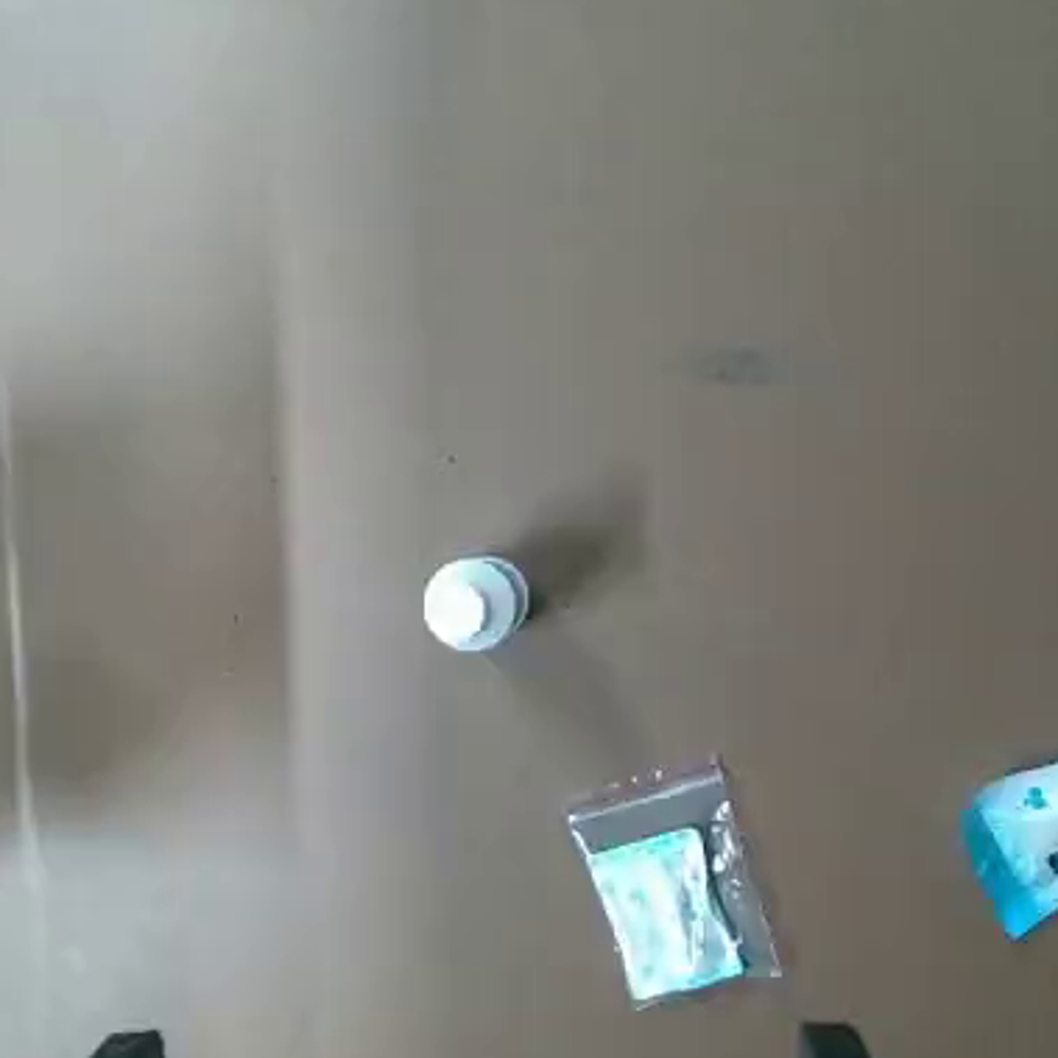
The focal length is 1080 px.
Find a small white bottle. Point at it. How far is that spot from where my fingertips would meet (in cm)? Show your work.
Where the fingertips would meet: pixel (491, 1036), depth ~ 15.6 cm
Small white bottle: pixel (475, 598), depth ~ 50.2 cm
Ahead = object depth - fingertip depth = 50.2 - 15.6 = 34.6 cm
Right of the fingertips ~ -2.6 cm
Down from the fingertips ~ -8.2 cm
Distance = sqrt(ahead**2 + right**2 + down**2) = sqrt(34.6**2 + (-2.6)**2 + (-8.2)**2) = 35.7 cm
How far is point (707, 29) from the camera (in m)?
0.55
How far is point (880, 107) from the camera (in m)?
0.55
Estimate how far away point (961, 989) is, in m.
0.59
